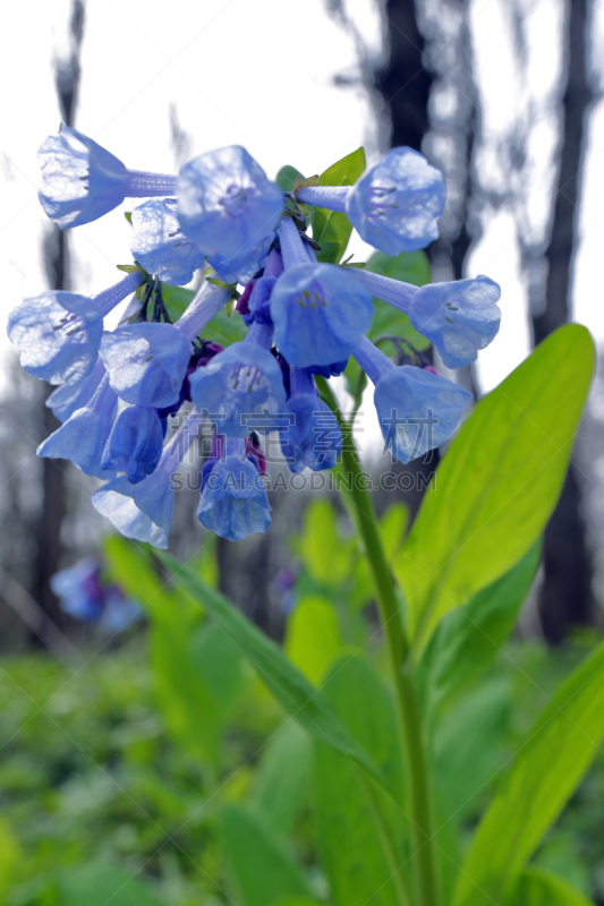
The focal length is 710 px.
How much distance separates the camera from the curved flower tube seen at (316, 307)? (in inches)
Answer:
Depth: 4.1 in.
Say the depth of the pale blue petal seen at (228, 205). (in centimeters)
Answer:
I'd estimate 10.0 cm.
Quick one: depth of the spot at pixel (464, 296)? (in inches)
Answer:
Approximately 4.4 in.
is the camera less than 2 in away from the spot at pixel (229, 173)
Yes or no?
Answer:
no
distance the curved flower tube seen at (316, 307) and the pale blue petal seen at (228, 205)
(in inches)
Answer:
Just about 0.7 in.
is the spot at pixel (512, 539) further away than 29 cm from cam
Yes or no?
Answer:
no
